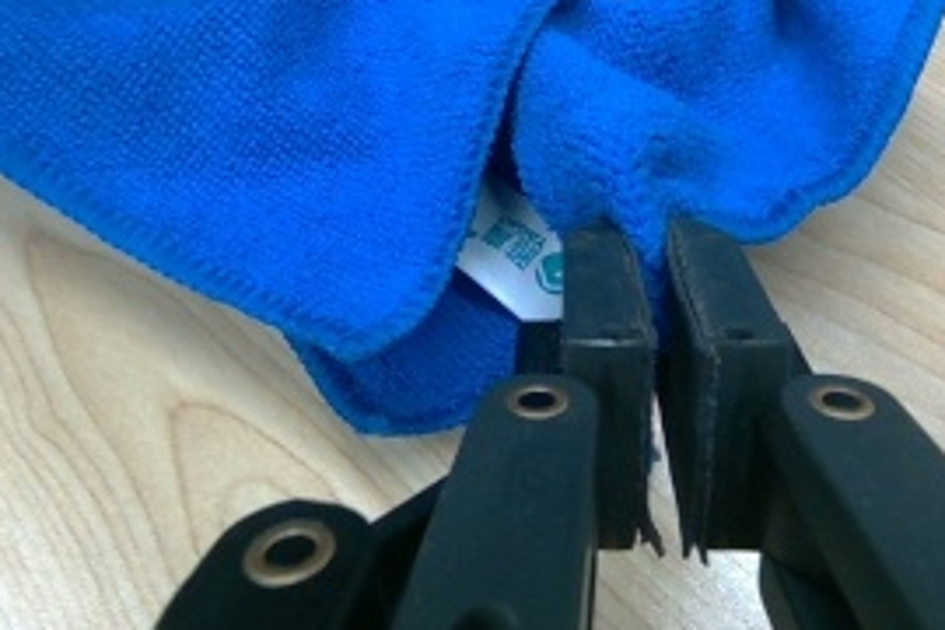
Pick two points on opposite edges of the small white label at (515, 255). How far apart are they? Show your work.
Physical size ~ 1.4 cm
Opposite edges: (488, 288), (544, 221)
Apparent size = sqrt((544 - 488)**2 + (288 - 221)**2) = 87 px
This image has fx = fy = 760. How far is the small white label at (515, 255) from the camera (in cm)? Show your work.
Depth = focal length * physical size / apparent size = 760 * 1.4 / 87 = 12.2 cm
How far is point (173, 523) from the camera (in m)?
0.129
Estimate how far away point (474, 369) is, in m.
0.110
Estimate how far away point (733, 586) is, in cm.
12.2
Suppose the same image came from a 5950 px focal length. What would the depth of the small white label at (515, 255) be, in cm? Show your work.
Depth = focal length * physical size / apparent size = 5950 * 1.4 / 87 = 95.7 cm
